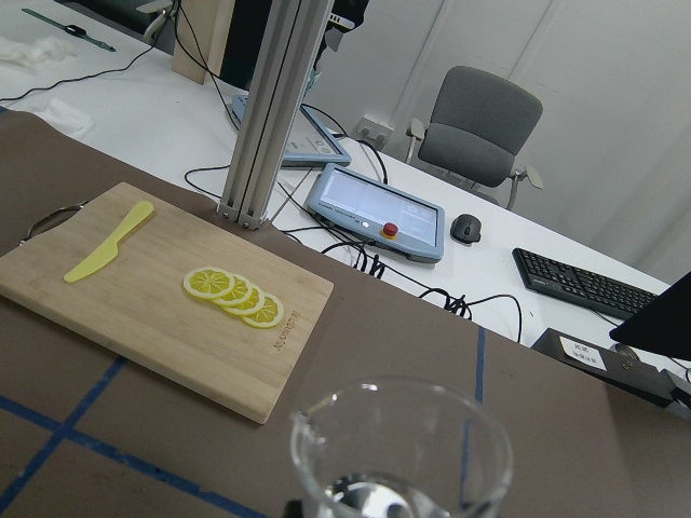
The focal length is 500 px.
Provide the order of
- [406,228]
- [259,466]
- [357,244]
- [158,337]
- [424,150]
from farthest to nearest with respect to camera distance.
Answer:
[424,150], [406,228], [357,244], [158,337], [259,466]

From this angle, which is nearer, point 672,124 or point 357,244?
point 357,244

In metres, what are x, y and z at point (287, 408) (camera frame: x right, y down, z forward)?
(-0.063, 0.162, 0.534)

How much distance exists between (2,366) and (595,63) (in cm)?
249.9

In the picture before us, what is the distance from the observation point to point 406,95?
2492mm

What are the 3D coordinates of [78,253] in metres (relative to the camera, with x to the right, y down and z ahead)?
(-0.306, -0.005, 0.569)

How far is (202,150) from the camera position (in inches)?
41.96

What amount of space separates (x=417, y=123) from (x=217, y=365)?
1.71m

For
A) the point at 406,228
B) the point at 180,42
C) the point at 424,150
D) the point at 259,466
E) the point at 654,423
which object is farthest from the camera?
the point at 424,150

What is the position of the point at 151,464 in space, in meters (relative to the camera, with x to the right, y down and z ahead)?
(-0.172, 0.183, 0.440)

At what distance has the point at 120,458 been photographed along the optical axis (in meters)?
0.43

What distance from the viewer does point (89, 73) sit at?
3.753 ft

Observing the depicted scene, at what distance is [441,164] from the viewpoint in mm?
2190

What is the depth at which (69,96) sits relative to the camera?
1041 mm

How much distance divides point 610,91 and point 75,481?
100.81 inches

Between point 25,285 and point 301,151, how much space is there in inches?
28.84

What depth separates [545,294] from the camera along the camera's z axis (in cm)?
111.5

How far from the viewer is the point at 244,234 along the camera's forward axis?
71.4cm

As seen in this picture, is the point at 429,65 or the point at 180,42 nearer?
the point at 180,42

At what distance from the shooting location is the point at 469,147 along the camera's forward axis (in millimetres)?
2139

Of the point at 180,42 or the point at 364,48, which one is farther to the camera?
the point at 364,48

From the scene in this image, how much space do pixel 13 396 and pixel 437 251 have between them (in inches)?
30.48

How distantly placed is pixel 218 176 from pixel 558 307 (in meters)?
0.78
